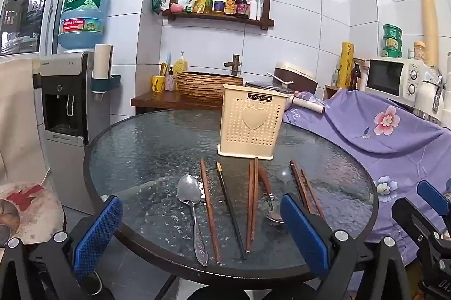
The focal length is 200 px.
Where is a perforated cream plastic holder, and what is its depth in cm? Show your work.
Pixel: (250, 122)
Edges: (221, 119), (280, 125)
Size in pixels = sqrt((280 - 221)^2 + (125 - 119)^2) = 59 px
True size ≈ 13.3 cm
Depth = focal length * true size / size in pixels = 200 * 13.3 / 59 = 45.1 cm
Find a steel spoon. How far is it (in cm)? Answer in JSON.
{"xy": [191, 202], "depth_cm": 28.3}
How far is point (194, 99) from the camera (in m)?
1.033
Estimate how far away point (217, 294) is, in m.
0.278
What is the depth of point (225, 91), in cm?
39.6
